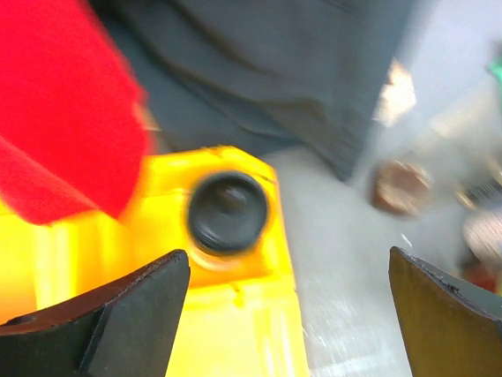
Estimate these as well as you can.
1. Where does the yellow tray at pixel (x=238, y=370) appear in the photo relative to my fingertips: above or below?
The yellow tray at pixel (x=238, y=370) appears below the fingertips in the photo.
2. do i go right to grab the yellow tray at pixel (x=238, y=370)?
no
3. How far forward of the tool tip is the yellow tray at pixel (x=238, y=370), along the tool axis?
1.1 centimeters along the approach axis.
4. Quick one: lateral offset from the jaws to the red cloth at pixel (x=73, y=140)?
6.8 centimeters left or so.
